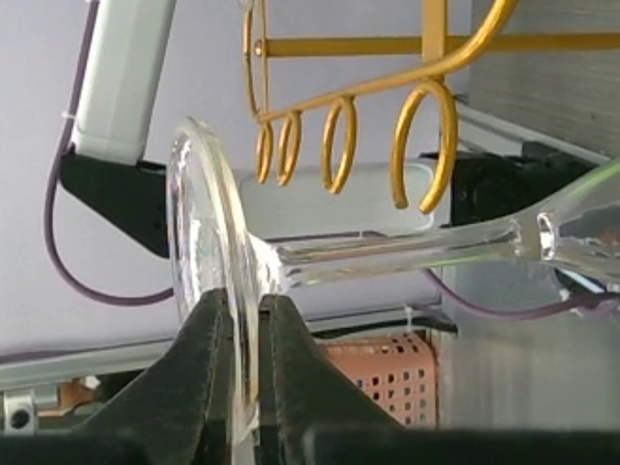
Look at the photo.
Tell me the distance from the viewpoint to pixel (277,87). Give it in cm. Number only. 89.6
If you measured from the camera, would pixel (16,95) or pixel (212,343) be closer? pixel (212,343)
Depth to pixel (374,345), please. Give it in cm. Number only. 103.3
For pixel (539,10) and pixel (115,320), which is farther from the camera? pixel (115,320)
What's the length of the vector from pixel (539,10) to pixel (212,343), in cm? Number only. 70.9
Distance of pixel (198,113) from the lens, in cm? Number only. 87.9
